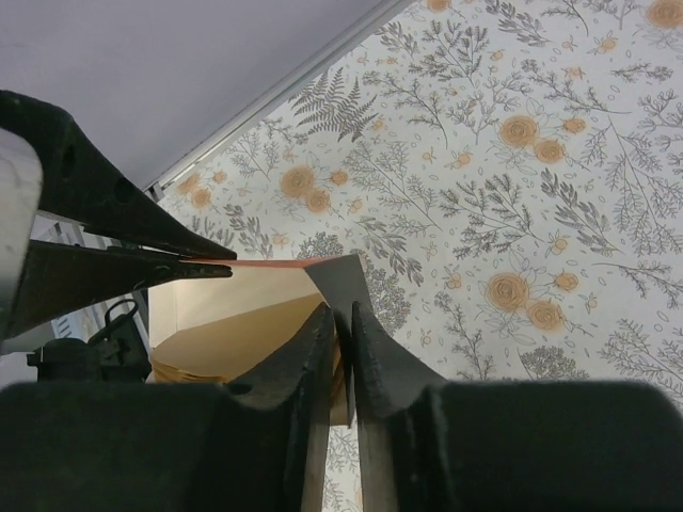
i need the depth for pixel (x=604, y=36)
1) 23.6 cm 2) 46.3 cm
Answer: 2) 46.3 cm
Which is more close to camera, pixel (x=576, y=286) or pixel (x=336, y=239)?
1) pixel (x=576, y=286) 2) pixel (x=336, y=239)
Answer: 1) pixel (x=576, y=286)
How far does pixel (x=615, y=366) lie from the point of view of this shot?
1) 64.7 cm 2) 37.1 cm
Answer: 2) 37.1 cm
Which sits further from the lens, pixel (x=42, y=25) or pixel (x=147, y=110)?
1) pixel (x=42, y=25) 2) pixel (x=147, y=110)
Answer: 2) pixel (x=147, y=110)
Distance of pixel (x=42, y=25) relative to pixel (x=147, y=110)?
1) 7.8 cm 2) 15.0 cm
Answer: 2) 15.0 cm
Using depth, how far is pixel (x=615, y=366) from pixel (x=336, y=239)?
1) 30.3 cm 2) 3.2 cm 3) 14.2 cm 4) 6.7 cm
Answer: 1) 30.3 cm
